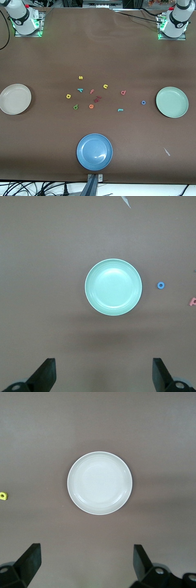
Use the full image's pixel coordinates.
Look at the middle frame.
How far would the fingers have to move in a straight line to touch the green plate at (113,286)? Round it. 43 centimetres
